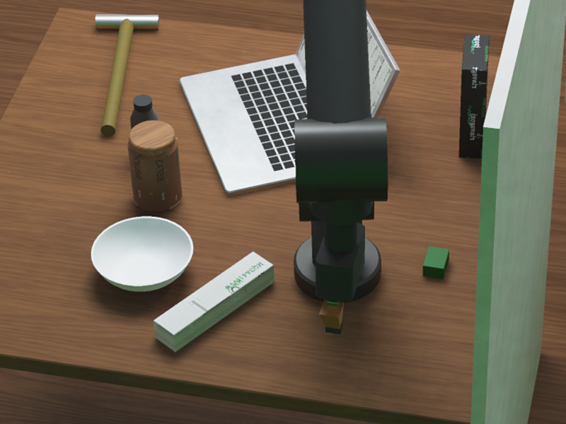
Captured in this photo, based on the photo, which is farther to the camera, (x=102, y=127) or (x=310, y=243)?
(x=102, y=127)

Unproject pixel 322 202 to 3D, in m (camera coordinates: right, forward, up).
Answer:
(0.048, 2.456, 0.011)

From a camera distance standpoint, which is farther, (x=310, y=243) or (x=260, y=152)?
(x=260, y=152)

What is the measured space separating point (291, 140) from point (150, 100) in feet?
0.804

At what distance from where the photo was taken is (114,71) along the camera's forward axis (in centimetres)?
346.4

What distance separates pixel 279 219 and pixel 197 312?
0.272 meters

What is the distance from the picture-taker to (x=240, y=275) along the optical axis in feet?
10.035

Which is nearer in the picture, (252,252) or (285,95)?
(252,252)

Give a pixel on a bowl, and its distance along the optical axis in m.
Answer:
(142, 253), 3.150 m

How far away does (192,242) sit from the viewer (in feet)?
10.188

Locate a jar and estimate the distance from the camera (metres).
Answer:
[154, 166], 3.157 metres

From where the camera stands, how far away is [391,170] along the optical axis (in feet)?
10.778

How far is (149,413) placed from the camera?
3.872m

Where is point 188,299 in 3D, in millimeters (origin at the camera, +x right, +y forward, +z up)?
(-140, 3023, -130)

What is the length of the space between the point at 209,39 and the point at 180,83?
0.142m

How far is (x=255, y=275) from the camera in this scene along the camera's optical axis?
3.059 meters

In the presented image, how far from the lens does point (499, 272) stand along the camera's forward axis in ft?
9.055

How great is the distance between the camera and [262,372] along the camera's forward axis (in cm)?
295.8

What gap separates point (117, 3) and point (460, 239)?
75.56 inches
